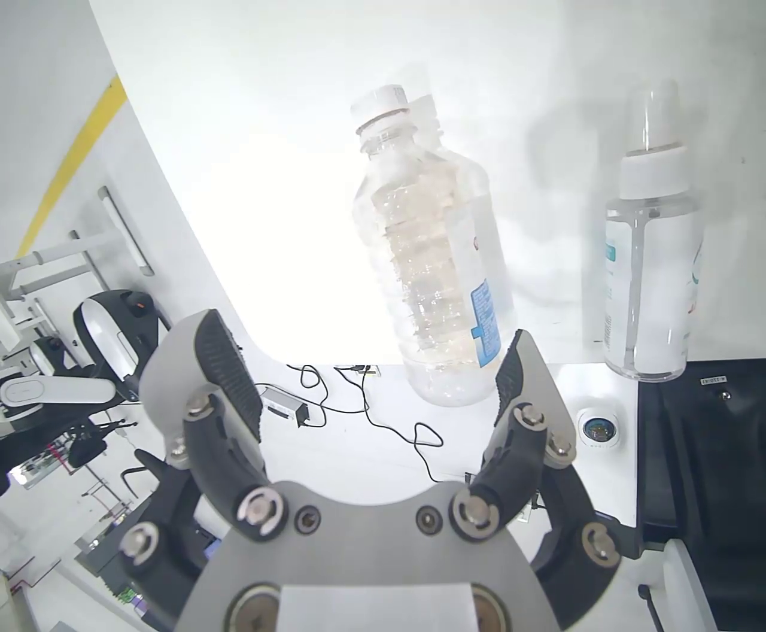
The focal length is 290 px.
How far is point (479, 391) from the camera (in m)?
0.172
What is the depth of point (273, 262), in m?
0.273
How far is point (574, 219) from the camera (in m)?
0.159
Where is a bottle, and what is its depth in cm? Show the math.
Position in the image: (413, 203)
Edge pixels: (371, 93), (475, 402)
Size in the image = √((475 − 371)² + (402 − 93)²) = 326 px
Real size ≈ 17.8 cm
Distance from the camera = focal length × real size / size in the image = 290 × 17.8 / 326 = 15.8 cm
